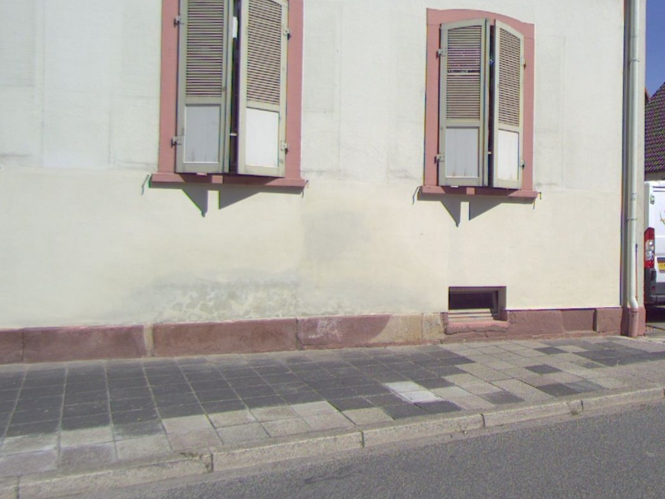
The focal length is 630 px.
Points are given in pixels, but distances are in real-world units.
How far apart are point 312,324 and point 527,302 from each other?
8.76ft

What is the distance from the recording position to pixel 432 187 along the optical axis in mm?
7216

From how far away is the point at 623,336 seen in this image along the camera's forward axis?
7.55 m

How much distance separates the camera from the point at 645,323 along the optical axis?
27.5ft

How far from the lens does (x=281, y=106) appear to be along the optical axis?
689 cm

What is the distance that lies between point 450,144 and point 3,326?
4.78m

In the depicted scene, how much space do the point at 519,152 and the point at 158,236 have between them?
4192 mm

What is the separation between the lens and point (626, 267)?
25.6 feet

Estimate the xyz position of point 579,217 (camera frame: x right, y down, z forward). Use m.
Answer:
(3.15, -0.38, 7.74)

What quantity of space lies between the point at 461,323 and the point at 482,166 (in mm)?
1798

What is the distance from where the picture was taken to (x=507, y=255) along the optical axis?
757 centimetres

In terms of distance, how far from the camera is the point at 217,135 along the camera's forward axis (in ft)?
21.5

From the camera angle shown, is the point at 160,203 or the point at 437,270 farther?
the point at 437,270

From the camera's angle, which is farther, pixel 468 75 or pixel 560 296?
pixel 560 296

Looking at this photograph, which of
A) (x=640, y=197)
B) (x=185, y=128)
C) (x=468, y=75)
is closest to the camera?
(x=185, y=128)

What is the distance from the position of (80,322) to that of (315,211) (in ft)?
8.17

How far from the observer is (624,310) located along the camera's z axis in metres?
7.80

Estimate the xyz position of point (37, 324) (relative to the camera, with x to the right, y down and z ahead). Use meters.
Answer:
(-2.75, 0.67, 6.58)

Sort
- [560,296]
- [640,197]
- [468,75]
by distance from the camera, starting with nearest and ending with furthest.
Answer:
[468,75] < [560,296] < [640,197]

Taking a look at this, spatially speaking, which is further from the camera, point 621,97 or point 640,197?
point 640,197

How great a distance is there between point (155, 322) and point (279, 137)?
2192 mm

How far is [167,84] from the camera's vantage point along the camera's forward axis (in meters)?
6.64

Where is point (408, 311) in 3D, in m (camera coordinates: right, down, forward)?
(0.88, 0.68, 7.28)
